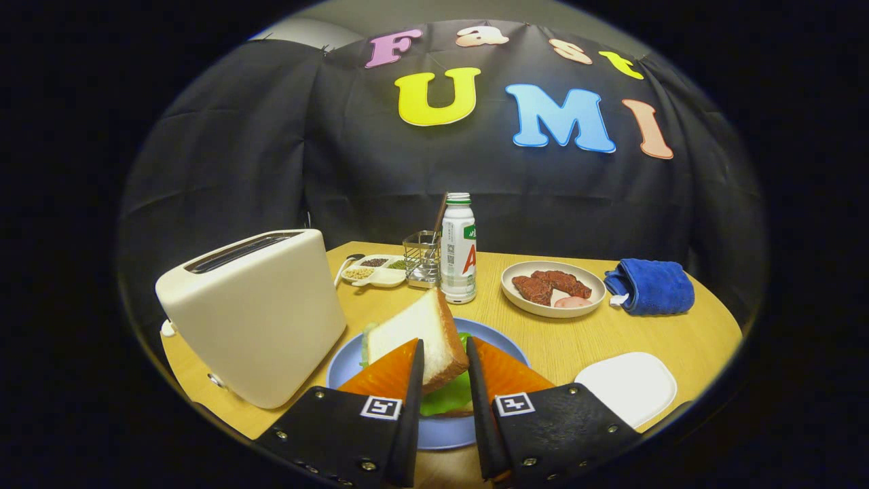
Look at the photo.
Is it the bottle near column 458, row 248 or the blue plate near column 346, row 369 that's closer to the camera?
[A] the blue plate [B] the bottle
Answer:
A
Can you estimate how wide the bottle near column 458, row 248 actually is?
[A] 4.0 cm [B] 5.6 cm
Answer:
B
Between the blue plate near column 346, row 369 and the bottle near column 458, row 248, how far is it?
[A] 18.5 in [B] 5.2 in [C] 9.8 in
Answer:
C
